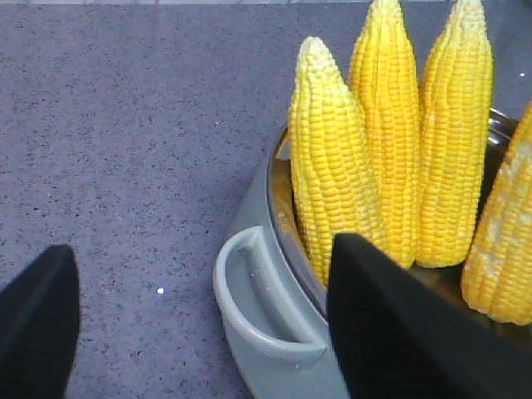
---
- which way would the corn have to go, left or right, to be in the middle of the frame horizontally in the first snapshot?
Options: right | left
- left
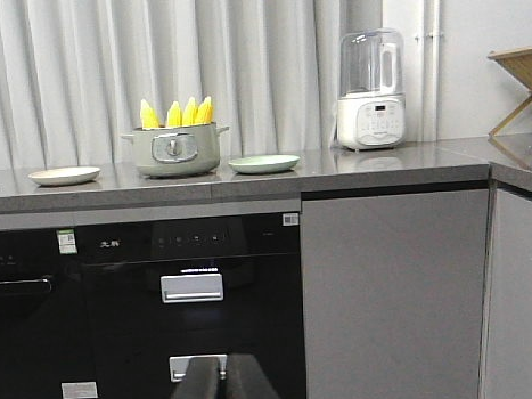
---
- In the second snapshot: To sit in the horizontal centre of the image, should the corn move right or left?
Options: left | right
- right
